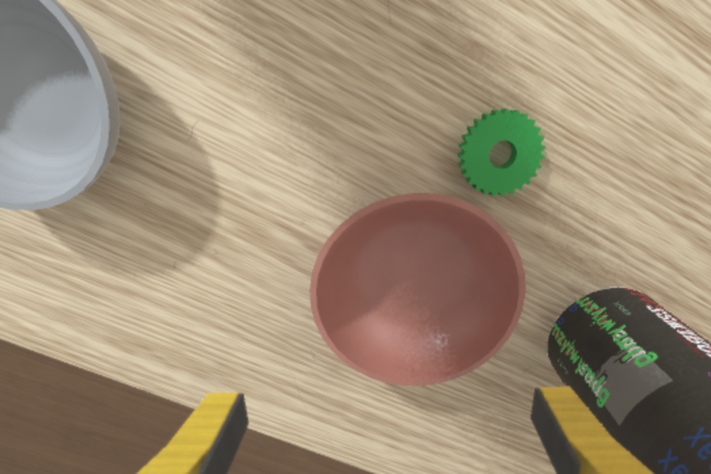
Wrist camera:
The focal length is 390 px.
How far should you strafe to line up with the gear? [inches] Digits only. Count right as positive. 2.4
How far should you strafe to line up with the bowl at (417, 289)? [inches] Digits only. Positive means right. 0.6
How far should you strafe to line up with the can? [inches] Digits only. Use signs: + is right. 4.1
